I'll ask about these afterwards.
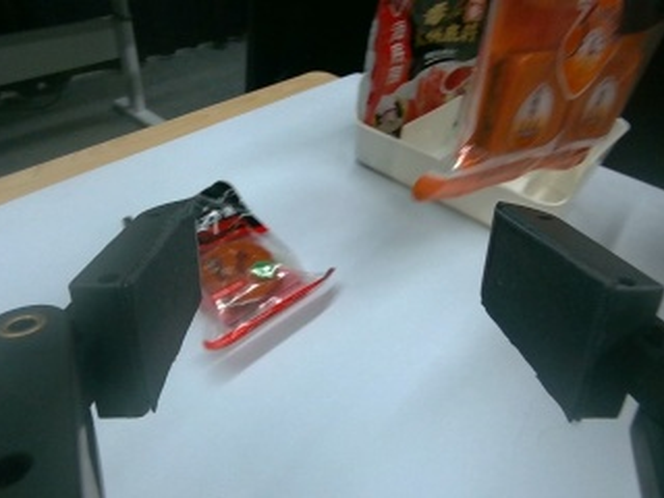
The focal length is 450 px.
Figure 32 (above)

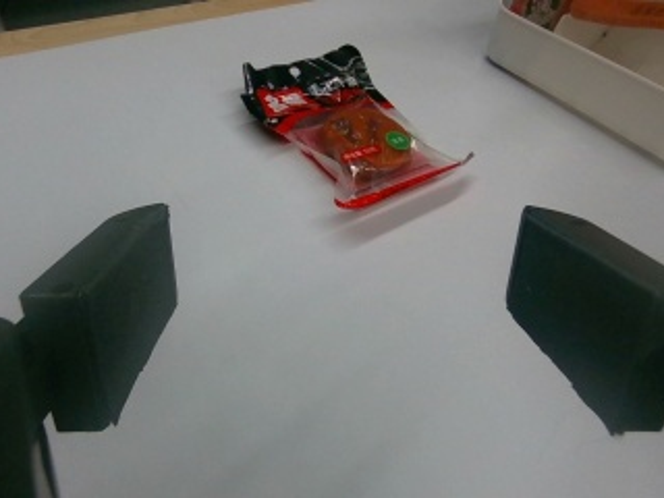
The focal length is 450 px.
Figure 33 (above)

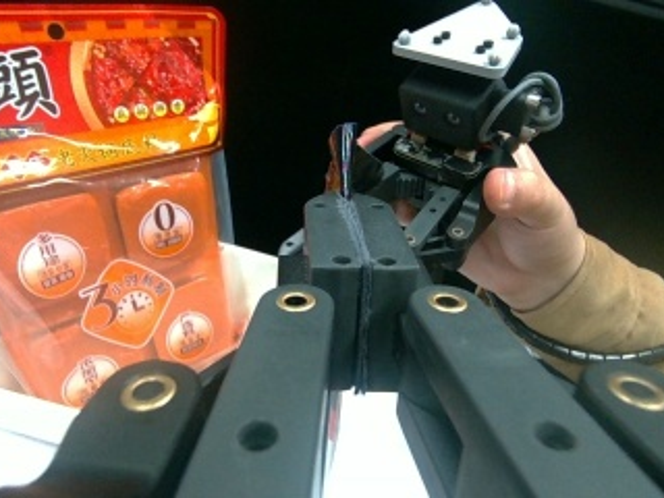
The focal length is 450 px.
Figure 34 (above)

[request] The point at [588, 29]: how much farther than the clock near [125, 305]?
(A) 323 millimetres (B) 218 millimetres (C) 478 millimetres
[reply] (C)
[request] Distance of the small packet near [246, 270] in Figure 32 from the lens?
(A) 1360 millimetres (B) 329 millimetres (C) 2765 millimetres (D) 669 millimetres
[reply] (B)
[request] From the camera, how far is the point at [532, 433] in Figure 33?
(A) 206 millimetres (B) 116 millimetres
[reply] (A)
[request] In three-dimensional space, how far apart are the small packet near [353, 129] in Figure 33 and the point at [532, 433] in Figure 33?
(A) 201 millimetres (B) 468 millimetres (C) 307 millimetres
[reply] (A)
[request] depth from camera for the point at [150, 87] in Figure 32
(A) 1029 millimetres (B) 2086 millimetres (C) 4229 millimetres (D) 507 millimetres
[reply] (B)
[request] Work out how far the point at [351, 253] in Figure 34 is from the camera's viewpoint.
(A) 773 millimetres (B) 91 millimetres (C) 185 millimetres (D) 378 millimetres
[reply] (B)
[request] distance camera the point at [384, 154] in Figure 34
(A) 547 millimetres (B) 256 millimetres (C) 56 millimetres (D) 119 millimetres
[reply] (B)
